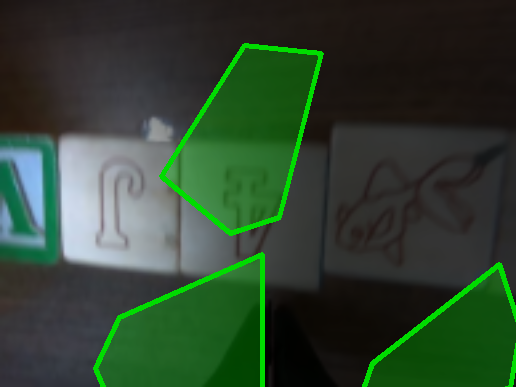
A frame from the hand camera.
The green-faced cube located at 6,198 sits three inches from the camera.
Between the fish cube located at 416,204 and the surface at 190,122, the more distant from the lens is the surface at 190,122.
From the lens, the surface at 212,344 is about four inches away.
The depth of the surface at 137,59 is four inches.
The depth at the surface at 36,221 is three inches.
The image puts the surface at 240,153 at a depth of three inches.
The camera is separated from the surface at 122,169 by three inches.
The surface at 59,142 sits three inches from the camera.
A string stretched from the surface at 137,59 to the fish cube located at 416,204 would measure three inches.
